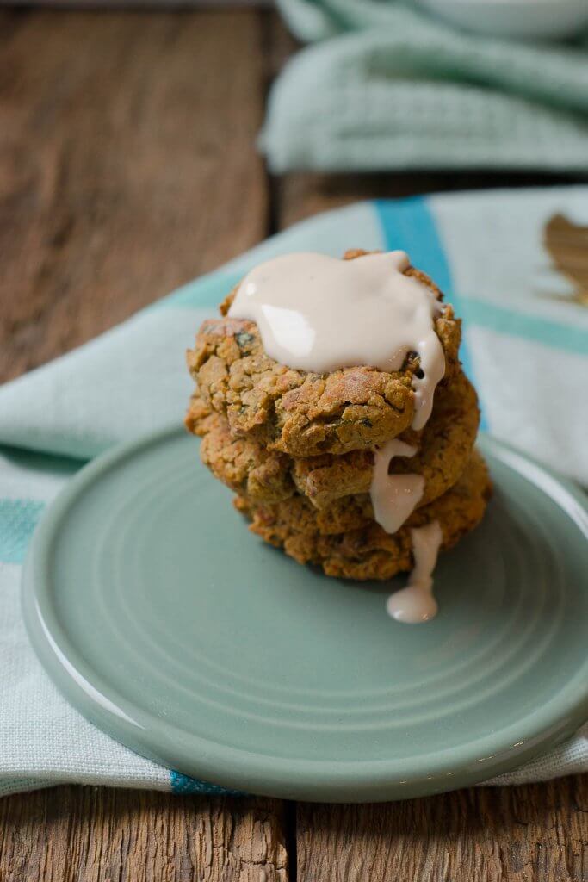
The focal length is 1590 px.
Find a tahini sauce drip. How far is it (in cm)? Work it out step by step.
Location: (355, 336)
Opposite edges: (318, 254), (435, 611)
Apparent size = sqrt((435 - 318)^2 + (611 - 254)^2) = 376 px
Real size: about 9.2 cm
Depth = focal length * real size / apparent size = 1590 * 9.2 / 376 = 38.9 cm
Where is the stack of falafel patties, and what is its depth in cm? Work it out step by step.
Location: (334, 446)
Opposite edges: (194, 394), (487, 500)
Apparent size = sqrt((487 - 194)^2 + (500 - 394)^2) = 312 px
Real size: about 7.7 cm
Depth = focal length * real size / apparent size = 1590 * 7.7 / 312 = 39.2 cm
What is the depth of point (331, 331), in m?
0.380
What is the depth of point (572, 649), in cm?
37.8
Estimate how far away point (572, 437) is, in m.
0.470
